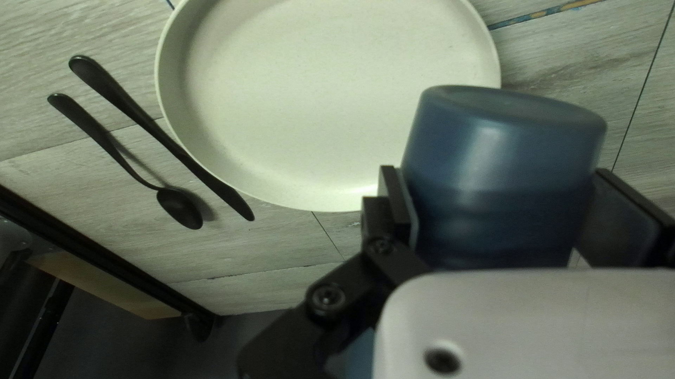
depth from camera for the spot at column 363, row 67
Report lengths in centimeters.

~28.0 centimeters

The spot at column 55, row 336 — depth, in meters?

~0.818 meters

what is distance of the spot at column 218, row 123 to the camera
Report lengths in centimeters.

~32.6 centimeters

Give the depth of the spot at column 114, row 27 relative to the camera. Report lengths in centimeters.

~26.1 centimeters

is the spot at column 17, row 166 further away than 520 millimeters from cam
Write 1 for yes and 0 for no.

0

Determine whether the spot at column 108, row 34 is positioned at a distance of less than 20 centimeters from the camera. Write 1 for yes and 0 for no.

0

